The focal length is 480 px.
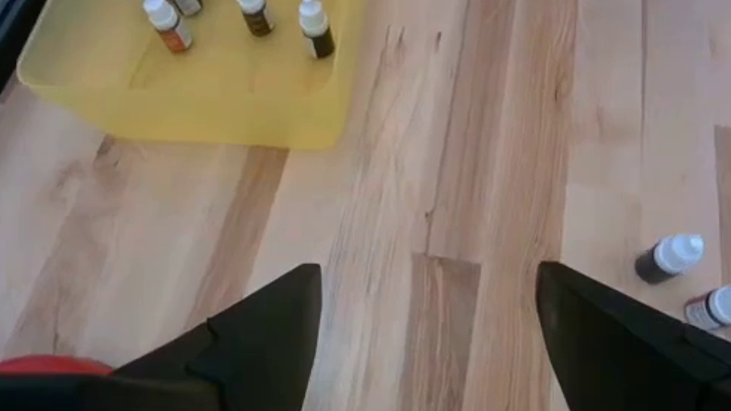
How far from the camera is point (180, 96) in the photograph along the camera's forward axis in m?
0.270

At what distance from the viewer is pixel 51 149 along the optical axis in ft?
1.102

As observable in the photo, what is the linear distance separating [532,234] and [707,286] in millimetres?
97

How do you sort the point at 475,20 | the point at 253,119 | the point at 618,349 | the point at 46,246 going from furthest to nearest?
the point at 475,20 → the point at 46,246 → the point at 253,119 → the point at 618,349

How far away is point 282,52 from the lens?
346 millimetres

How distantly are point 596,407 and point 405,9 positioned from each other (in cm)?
32.3

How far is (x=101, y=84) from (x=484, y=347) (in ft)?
1.031

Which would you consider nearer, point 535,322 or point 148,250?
point 535,322

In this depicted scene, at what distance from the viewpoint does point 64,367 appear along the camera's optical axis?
0.834 ft

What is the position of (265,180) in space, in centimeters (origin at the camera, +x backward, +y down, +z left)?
(-30.8, -1.6, 6.3)

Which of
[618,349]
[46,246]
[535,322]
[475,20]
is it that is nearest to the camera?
[618,349]

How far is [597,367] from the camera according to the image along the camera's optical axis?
7.9 centimetres

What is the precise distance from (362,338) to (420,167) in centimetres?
10.9

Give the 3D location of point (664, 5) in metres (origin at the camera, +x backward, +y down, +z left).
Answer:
(-0.327, -0.142, -0.212)

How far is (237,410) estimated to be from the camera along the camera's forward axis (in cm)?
6.5

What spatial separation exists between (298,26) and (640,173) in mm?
253

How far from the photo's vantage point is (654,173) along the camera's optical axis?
0.923 feet

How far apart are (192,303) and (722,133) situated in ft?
1.105

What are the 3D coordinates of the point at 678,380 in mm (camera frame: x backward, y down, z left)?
(-60, 22, -40)

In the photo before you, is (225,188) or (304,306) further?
(225,188)

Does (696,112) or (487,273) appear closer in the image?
(487,273)

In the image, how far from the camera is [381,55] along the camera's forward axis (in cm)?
33.6

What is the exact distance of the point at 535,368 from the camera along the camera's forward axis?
24.8cm
